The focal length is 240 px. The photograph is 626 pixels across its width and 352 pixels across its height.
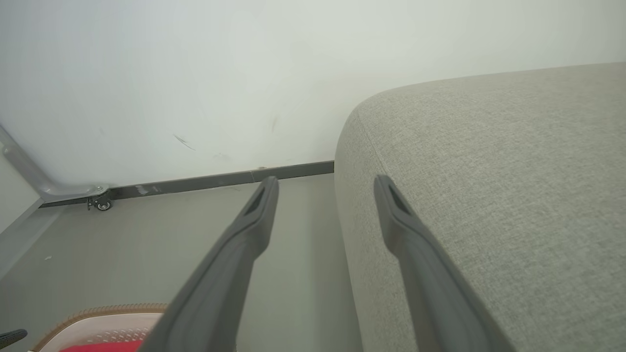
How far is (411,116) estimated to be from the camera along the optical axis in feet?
0.91

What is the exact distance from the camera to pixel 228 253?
0.239ft

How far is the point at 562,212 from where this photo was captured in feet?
0.48

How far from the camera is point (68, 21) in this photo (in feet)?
1.60

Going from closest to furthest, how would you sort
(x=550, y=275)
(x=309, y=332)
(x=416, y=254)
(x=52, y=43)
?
(x=416, y=254), (x=550, y=275), (x=309, y=332), (x=52, y=43)

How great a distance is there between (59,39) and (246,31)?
43.3cm

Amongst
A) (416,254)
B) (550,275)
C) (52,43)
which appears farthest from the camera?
(52,43)

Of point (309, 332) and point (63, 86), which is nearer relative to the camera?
point (309, 332)

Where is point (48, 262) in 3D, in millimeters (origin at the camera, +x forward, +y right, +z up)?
(618, -732, -192)

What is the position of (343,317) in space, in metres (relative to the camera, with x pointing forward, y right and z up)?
(0.466, 0.056, -0.242)

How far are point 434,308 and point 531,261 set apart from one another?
0.12 metres

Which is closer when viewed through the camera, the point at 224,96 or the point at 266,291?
the point at 266,291

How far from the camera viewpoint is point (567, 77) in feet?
0.93

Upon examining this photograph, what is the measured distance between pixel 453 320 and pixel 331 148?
706 millimetres

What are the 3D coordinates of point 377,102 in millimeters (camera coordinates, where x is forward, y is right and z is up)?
(342, 89, 127)

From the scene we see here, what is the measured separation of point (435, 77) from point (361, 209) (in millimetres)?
538

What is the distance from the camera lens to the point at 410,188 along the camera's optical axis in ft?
0.69

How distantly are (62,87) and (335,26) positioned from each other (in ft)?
2.28

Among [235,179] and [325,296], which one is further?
[235,179]

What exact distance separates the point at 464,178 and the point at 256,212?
174 millimetres

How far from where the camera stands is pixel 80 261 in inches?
24.19

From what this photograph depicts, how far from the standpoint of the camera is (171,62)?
0.56m

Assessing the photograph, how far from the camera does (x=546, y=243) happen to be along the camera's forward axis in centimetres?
14.0
